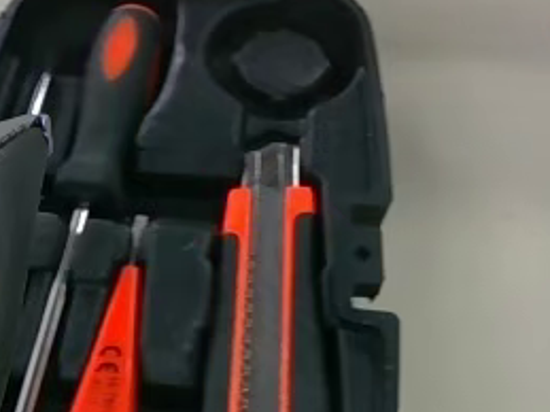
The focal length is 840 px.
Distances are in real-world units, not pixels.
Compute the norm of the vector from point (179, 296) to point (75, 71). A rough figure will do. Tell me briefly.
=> Straight-line distance, point (179, 296) to point (75, 71): 0.10 m.
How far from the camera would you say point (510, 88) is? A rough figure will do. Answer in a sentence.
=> Point (510, 88) lies at roughly 0.33 m from the camera.
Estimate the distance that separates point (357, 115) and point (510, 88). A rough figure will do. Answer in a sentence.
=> The vector from point (357, 115) to point (510, 88) has a length of 0.08 m.
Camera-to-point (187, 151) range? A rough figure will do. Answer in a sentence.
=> Point (187, 151) lies at roughly 0.28 m from the camera.
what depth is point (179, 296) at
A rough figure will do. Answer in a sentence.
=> Point (179, 296) appears at a camera distance of 0.25 m.
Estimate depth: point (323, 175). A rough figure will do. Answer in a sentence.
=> Point (323, 175) sits 0.27 m from the camera.
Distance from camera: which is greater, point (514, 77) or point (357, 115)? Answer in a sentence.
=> Depth comparison of point (514, 77) and point (357, 115): the farther is point (514, 77).
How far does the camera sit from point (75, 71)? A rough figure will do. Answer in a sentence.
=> The depth of point (75, 71) is 0.30 m.
